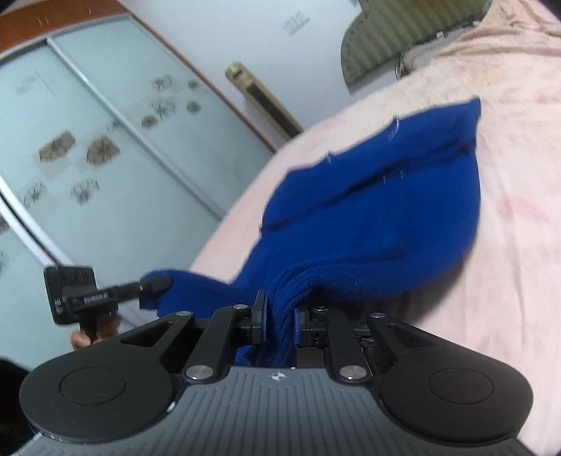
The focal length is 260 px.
depth of the spot at pixel (216, 176)
Tell me briefly.
Answer:
Maybe 142 cm.
depth of the spot at pixel (290, 134)
Tell me briefly.
Answer:
Maybe 150 cm.
depth of the spot at pixel (62, 211)
Tell me briefly.
Answer:
Maybe 77 cm.
depth of the spot at pixel (68, 150)
Tell me briefly.
Answer:
Maybe 83 cm.
depth of the spot at pixel (175, 158)
Tell me briefly.
Answer:
Maybe 125 cm.
depth of the spot at pixel (251, 226)
Tell me briefly.
Answer:
Maybe 68 cm.
Can you tell how far the spot at pixel (178, 153) is from the camera? Tell me briefly.
Answer:
Depth: 128 cm.
How far would I have to move to get from the spot at pixel (251, 226) to the spot at pixel (68, 150) in a straight line? Tell me briefly.
Answer:
~94 cm
